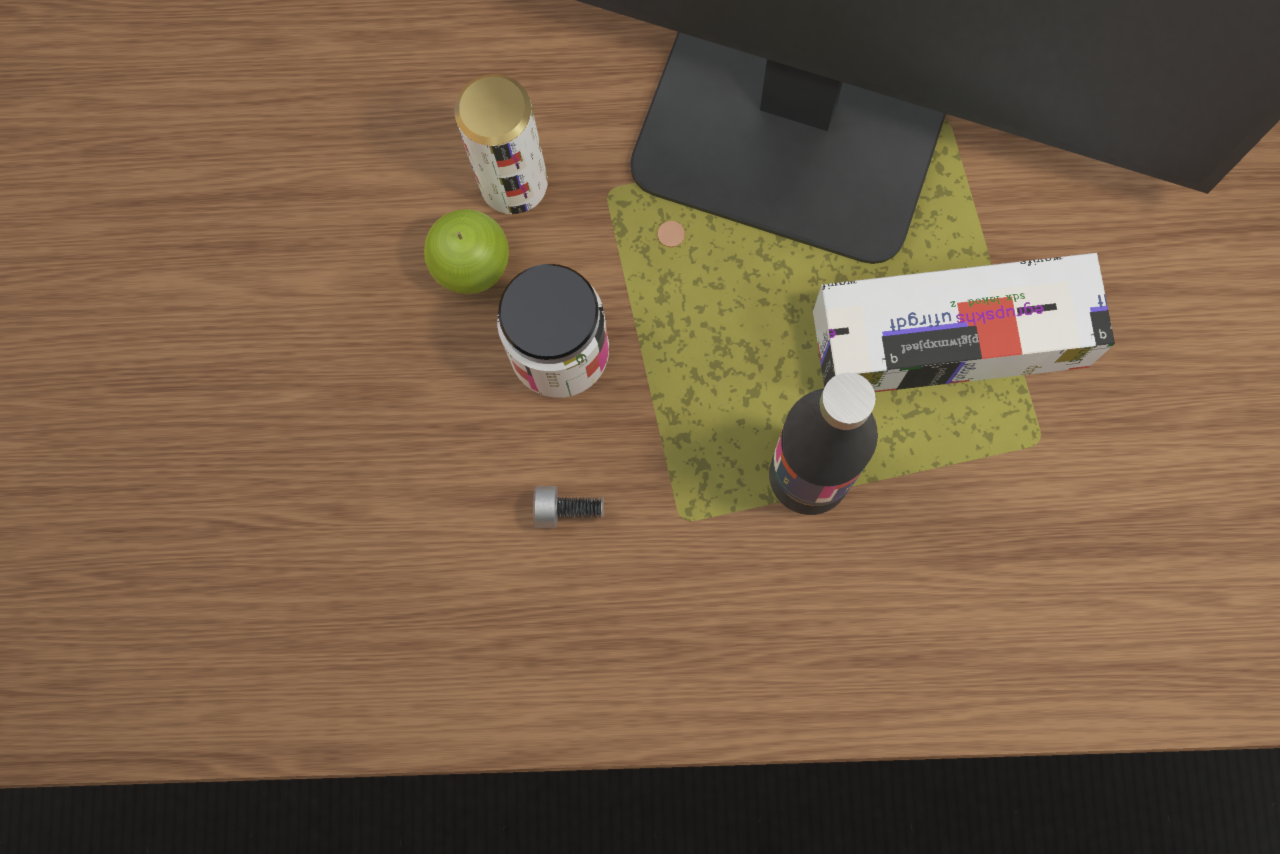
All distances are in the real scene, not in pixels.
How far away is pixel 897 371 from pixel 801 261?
132 mm

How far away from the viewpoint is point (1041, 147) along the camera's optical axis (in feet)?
3.489

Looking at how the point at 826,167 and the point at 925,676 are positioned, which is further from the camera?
the point at 826,167

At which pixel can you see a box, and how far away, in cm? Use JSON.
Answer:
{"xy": [965, 323], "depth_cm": 96.6}

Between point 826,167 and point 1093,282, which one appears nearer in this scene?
point 1093,282

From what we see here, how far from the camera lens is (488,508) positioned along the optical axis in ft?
3.312

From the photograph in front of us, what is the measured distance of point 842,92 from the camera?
1.066 m

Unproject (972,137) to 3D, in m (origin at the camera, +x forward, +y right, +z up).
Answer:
(1.067, 0.259, 0.225)

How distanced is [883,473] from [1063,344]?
0.515ft

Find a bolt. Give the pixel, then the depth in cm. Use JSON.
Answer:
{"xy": [561, 507], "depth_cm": 98.8}

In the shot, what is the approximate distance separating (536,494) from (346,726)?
0.213 metres

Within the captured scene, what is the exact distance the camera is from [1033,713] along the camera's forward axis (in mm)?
967

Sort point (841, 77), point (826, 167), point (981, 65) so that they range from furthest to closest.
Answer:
point (826, 167) > point (841, 77) > point (981, 65)

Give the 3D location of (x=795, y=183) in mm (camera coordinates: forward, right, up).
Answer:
(1050, 119, 187)

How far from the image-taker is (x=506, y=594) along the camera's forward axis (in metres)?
0.995

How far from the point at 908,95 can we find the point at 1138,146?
6.14 inches

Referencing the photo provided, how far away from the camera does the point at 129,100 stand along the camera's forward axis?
1.091 m

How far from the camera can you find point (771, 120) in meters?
1.062

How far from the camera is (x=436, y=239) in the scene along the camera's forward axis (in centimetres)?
100.1
